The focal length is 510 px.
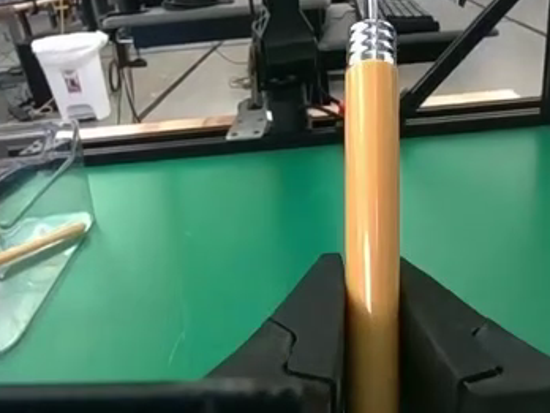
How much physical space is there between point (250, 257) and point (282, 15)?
1.001 feet

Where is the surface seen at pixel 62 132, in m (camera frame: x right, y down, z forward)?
(-0.223, -0.079, 0.555)

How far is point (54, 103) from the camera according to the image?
13.554ft

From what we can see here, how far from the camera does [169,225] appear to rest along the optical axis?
535 mm

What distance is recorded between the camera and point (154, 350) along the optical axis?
371 mm

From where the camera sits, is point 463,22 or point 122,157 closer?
point 122,157

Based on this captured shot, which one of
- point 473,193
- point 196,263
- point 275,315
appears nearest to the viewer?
point 275,315

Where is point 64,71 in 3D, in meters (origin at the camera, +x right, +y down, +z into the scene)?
(-1.491, -0.959, 3.719)

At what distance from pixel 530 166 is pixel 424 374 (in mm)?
547

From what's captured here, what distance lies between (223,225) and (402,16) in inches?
26.27

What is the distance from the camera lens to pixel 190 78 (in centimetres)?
447.8

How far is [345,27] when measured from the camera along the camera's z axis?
1101 mm

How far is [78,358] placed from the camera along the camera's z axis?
0.377 meters

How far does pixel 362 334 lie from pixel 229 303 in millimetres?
333

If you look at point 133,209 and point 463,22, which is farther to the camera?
point 463,22

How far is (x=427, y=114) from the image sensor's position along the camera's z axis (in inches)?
27.10

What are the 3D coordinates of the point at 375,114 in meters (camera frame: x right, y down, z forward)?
(0.018, -0.017, 0.091)

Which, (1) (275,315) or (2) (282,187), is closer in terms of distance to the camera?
(1) (275,315)

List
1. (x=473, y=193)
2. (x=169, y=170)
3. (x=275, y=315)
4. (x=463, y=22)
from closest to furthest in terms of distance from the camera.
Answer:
(x=275, y=315) < (x=473, y=193) < (x=169, y=170) < (x=463, y=22)

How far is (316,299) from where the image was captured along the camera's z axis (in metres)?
0.081

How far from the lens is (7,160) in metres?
0.590

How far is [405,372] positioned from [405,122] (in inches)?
24.37

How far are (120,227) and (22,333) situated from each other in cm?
16.2
